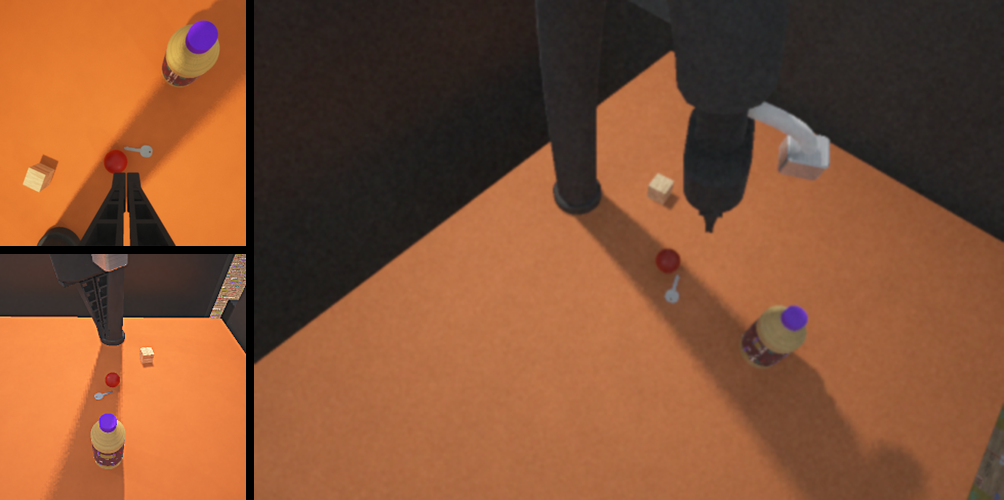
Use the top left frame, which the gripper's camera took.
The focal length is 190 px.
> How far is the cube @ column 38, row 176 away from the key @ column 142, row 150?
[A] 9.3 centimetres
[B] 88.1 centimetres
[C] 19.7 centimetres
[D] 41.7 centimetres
[C]
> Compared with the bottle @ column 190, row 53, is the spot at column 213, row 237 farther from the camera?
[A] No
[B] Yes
[B]
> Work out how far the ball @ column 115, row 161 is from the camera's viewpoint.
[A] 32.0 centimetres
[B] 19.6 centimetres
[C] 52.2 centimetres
[A]
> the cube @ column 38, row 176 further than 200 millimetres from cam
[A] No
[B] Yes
[B]
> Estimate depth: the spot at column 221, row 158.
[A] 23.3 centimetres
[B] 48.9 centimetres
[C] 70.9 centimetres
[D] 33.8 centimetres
[D]
